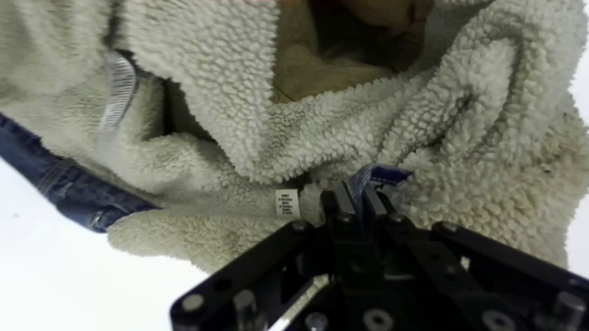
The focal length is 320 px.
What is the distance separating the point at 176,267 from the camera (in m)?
0.44

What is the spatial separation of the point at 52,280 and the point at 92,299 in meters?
0.07

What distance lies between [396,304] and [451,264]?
2.7 centimetres

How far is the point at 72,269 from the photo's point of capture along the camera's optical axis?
0.47 m

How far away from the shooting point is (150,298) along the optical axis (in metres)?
0.46

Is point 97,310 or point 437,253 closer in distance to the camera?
point 437,253

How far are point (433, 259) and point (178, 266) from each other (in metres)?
0.41

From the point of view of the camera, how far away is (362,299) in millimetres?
78

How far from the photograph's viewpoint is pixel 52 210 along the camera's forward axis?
0.43 m

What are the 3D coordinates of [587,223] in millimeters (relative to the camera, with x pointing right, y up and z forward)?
(346, -68, 367)

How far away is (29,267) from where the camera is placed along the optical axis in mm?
478

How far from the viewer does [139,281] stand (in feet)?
1.48

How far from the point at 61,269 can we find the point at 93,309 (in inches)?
3.11

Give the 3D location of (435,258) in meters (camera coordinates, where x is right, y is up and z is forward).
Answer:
(0.044, -0.028, 0.096)

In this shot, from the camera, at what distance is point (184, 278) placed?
17.31 inches

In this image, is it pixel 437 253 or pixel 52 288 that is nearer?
pixel 437 253
